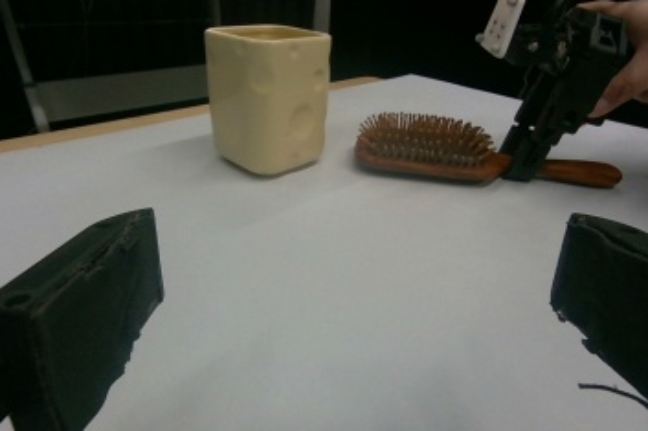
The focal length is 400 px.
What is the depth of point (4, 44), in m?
1.34
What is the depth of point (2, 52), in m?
1.35
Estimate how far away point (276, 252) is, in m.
0.25
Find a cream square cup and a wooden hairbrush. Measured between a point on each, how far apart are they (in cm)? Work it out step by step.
Cream square cup: at (267, 59), depth ~ 28.8 cm
Wooden hairbrush: at (417, 143), depth ~ 34.9 cm
Offset in the image plane ~ 13.4 cm
Depth offset = 34.9 - 28.8 = 6.1 cm
Total distance = sqrt(offset in the image plane**2 + depth offset**2) = sqrt(13.4**2 + 6.1**2) = 14.7 cm
